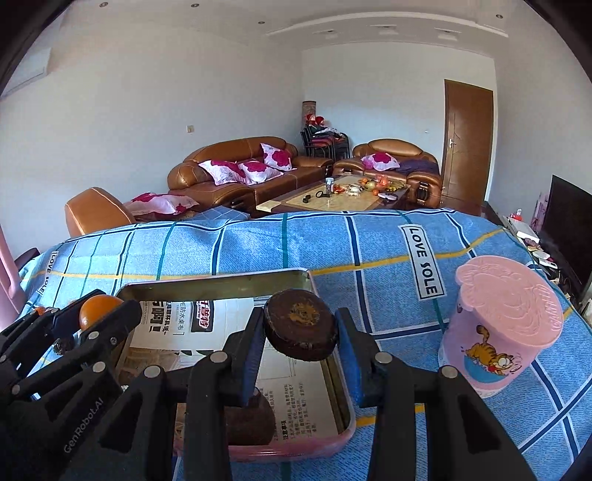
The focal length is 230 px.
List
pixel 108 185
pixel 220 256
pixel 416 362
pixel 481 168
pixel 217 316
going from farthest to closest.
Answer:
1. pixel 481 168
2. pixel 108 185
3. pixel 220 256
4. pixel 217 316
5. pixel 416 362

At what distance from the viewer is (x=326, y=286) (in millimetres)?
236

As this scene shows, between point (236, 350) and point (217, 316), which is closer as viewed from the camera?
point (236, 350)

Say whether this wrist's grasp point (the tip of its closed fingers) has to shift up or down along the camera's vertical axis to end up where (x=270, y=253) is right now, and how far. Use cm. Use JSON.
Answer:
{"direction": "up", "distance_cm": 3.8}

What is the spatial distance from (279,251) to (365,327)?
123mm

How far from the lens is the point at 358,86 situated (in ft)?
10.319

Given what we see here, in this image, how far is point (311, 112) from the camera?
3.762m

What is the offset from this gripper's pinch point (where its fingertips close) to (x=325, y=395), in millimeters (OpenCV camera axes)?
(19, 67, 14)

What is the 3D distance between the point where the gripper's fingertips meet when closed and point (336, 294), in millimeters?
108

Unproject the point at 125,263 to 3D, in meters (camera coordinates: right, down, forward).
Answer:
(-0.239, 0.012, 0.249)

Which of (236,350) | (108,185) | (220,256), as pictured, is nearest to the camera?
(236,350)

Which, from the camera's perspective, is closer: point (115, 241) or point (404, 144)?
point (115, 241)

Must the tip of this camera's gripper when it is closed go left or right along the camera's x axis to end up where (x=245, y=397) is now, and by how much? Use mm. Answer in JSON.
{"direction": "left", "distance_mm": 19}

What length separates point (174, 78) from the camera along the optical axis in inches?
67.37

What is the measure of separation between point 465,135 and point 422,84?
113.1 centimetres

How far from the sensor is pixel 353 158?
3186mm

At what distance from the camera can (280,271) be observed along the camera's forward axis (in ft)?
0.688

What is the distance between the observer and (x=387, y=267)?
23.4 cm

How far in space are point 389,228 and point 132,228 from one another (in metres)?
0.367

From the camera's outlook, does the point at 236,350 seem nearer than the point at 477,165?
Yes

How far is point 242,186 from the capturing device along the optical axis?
6.545ft

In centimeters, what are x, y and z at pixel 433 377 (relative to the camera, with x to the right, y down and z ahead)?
(5.0, 4.5, 6.4)

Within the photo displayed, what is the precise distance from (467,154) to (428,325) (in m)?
4.186

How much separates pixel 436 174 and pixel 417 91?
1.662 metres

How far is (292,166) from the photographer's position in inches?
117.79

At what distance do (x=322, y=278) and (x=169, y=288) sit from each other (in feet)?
0.528

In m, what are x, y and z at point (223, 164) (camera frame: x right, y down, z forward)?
(-0.763, -0.913, 2.095)
